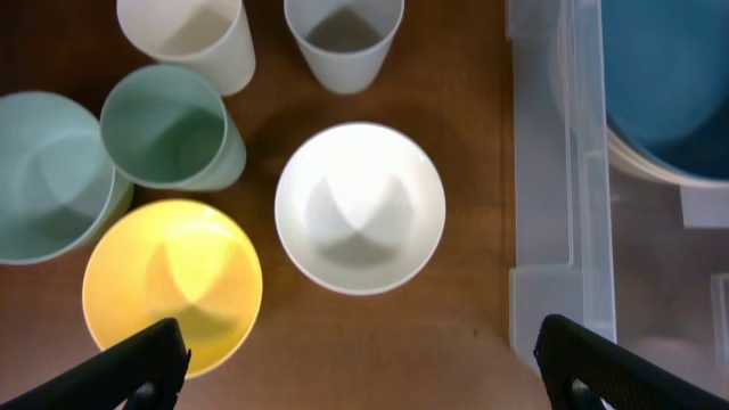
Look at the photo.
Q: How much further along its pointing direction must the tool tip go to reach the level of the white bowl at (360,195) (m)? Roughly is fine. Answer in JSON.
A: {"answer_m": 0.21}
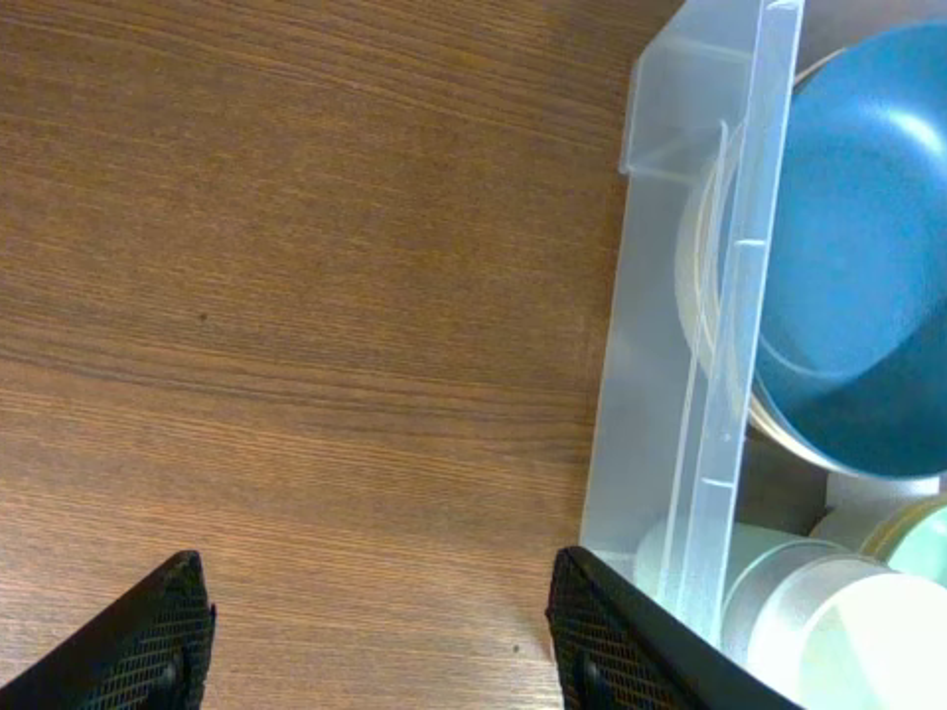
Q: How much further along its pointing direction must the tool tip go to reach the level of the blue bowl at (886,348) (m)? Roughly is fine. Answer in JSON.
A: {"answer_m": 0.24}
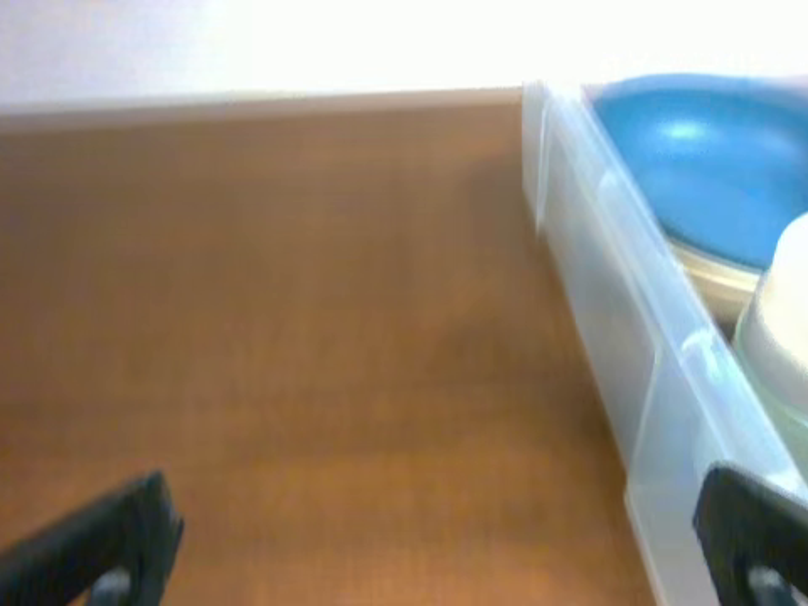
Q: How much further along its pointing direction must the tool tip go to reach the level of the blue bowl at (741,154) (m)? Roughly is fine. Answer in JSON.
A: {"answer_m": 0.33}
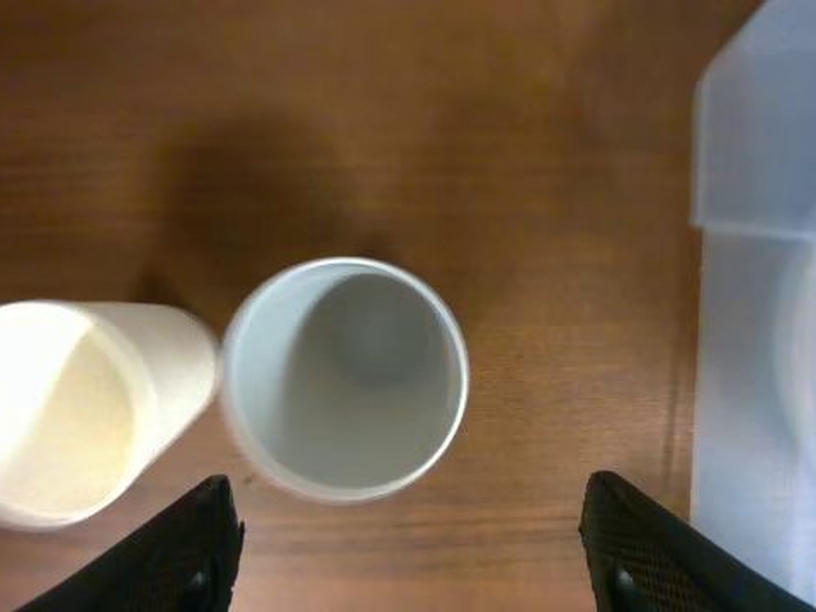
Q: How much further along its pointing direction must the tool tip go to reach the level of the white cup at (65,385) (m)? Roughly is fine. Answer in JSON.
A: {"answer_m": 0.13}
